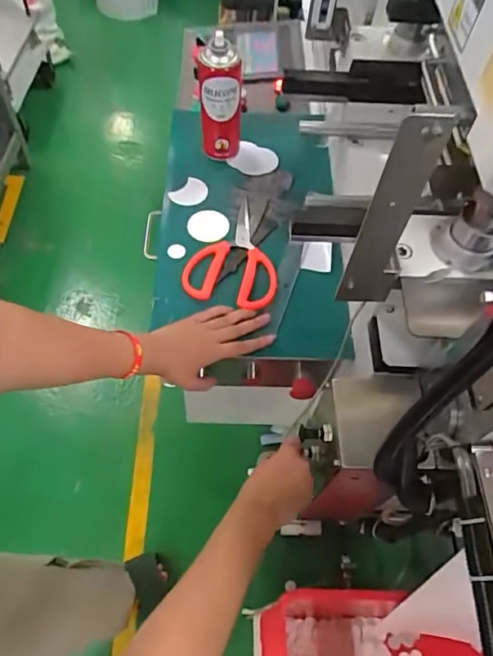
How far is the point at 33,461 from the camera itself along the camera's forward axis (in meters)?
1.354

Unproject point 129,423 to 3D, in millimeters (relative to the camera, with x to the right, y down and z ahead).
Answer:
(-353, 289, 1419)

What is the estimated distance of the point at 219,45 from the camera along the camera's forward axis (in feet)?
2.276

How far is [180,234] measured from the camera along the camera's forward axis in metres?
0.748

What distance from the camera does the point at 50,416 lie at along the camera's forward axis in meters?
1.421

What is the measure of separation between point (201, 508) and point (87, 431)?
1.339 ft

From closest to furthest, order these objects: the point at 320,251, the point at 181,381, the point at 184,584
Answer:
the point at 184,584 < the point at 181,381 < the point at 320,251

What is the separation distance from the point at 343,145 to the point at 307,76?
0.110 metres

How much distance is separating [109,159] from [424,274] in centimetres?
189.8

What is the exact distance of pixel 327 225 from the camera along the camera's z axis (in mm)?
585

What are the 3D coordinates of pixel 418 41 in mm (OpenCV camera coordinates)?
(243, -406, 726)

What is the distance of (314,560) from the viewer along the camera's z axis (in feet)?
3.987

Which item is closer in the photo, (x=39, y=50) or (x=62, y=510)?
(x=62, y=510)

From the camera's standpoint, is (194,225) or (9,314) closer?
(9,314)

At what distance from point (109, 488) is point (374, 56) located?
1196 millimetres

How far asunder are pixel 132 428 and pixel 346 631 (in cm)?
78.6

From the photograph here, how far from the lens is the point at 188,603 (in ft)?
1.289

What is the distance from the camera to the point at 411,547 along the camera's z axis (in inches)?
44.41

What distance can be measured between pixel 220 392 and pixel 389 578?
623 mm

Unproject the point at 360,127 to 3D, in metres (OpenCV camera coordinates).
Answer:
(0.165, -0.291, 0.733)

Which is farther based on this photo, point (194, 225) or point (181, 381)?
point (194, 225)

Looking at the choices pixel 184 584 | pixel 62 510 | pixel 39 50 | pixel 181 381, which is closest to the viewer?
pixel 184 584

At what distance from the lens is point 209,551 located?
17.07 inches
